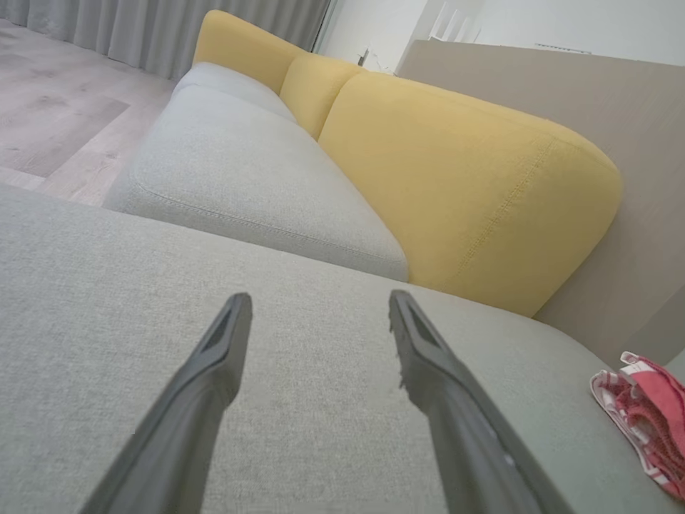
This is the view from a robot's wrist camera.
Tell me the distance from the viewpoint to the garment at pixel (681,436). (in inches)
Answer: It's about 13.4 inches away.
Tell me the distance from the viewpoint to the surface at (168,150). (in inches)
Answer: It's about 24.1 inches away.
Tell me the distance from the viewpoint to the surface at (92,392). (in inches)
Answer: It's about 6.8 inches away.
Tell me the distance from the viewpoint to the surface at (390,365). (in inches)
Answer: It's about 11.9 inches away.
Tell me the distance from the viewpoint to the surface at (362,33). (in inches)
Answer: It's about 89.2 inches away.
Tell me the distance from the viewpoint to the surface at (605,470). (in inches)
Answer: It's about 12.6 inches away.
